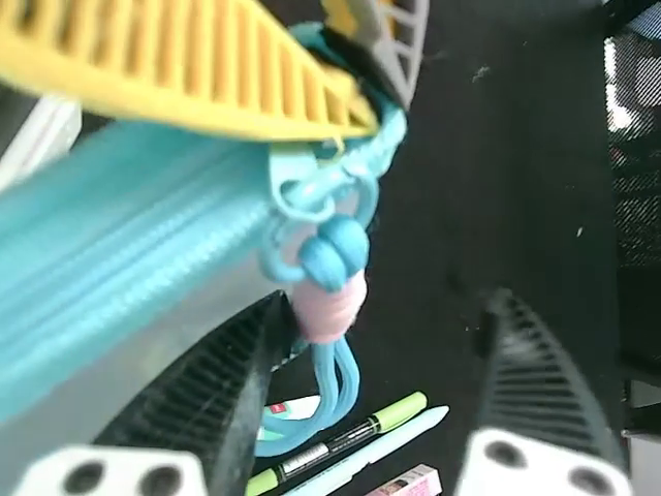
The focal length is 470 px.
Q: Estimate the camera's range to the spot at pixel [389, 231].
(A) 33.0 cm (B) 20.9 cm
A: (A) 33.0 cm
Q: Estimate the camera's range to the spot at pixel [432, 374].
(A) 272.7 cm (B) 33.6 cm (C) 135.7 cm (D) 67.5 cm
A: (B) 33.6 cm
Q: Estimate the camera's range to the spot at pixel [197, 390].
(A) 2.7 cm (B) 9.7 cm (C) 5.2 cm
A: (B) 9.7 cm
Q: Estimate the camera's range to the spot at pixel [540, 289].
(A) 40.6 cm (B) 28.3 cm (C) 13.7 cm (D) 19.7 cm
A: (A) 40.6 cm
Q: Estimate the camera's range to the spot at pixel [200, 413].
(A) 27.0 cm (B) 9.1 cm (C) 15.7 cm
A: (B) 9.1 cm
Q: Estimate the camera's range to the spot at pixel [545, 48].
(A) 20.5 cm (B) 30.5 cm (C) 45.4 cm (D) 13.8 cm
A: (C) 45.4 cm
